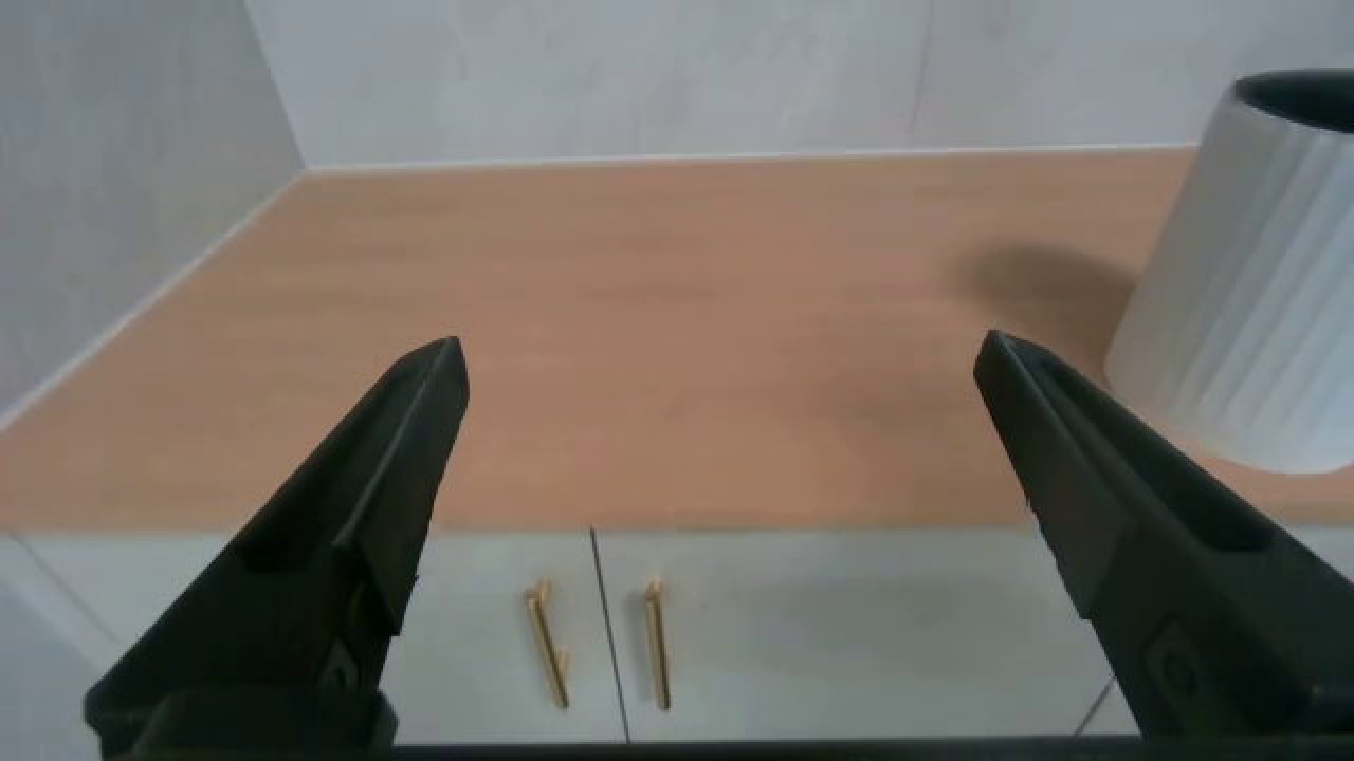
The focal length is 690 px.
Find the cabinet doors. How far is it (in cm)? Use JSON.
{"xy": [546, 647], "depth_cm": 48.6}
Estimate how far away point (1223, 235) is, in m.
0.383
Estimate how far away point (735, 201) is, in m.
0.780
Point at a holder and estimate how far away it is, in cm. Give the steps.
Position in the image: (1249, 297)
Endpoints: (1230, 87), (1230, 459)
Size in the image = 459 − 87 = 372 px
True size ≈ 22.3 cm
Depth = focal length × true size / size in the image = 690 × 22.3 / 372 = 41.4 cm
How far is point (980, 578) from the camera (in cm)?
46.2
